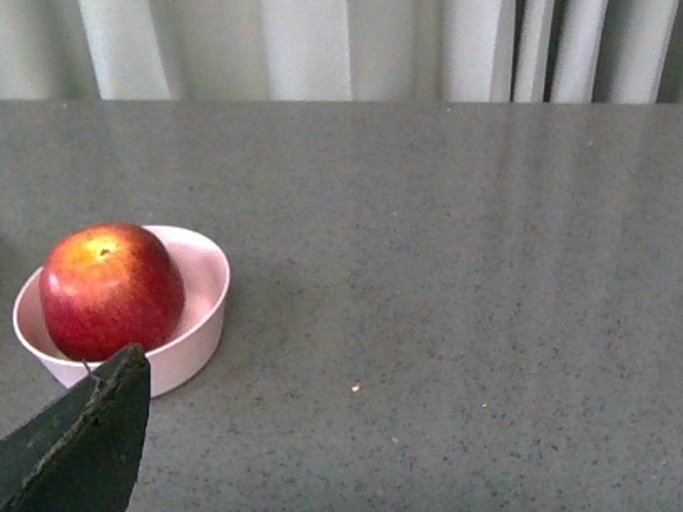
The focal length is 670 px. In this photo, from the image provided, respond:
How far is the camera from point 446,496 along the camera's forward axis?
32.2 centimetres

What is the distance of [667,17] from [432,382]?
17.54 inches

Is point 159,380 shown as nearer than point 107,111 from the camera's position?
Yes

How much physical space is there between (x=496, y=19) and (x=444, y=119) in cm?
10.7

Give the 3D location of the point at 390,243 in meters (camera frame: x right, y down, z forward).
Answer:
(0.036, -0.010, 0.484)

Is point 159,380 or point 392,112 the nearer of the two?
point 159,380

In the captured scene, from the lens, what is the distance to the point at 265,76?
70.1 cm

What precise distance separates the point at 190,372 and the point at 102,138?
1.113 feet

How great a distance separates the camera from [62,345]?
35.9 centimetres

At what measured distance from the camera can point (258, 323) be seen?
0.421 m

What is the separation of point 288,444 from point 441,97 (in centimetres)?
45.5

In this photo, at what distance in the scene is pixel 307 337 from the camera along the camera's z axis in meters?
0.410

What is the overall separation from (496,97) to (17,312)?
490 millimetres

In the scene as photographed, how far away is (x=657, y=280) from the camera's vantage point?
1.452ft

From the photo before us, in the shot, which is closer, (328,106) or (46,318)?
(46,318)

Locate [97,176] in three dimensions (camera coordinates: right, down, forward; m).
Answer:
(-0.208, -0.069, 0.576)

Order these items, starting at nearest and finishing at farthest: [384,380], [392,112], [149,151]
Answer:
[384,380] → [149,151] → [392,112]

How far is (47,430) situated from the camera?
0.265ft

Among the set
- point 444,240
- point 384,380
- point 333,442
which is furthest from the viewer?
point 444,240

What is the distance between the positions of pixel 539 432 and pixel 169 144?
1.388 feet

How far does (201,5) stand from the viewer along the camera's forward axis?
66.1 cm

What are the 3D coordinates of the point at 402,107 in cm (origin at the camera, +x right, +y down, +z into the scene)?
(6.3, -15.3, 67.7)

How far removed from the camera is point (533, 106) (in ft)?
2.211
